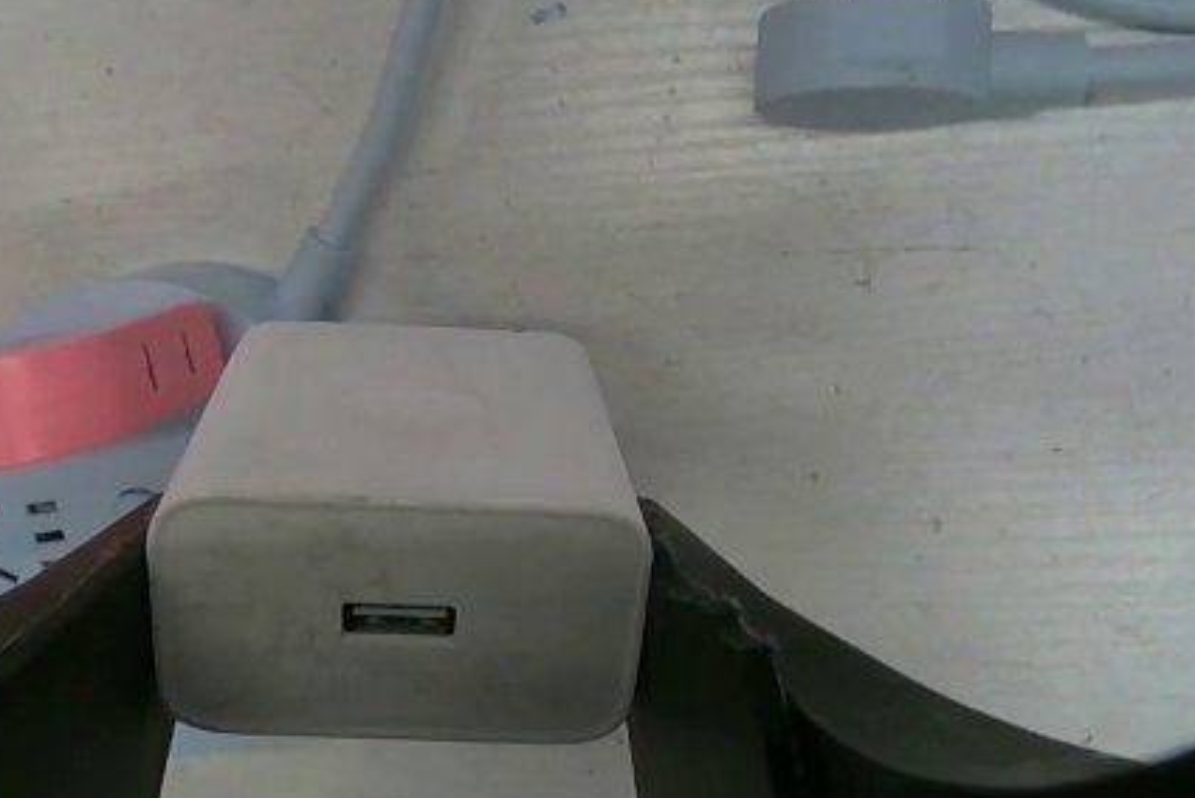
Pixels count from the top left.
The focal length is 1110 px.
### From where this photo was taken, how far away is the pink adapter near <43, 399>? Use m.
around 0.161 m

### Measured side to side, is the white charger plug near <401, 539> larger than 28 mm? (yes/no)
yes

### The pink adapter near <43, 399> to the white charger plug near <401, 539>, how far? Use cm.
around 7.4 cm

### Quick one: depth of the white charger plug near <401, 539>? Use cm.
around 11.3 cm

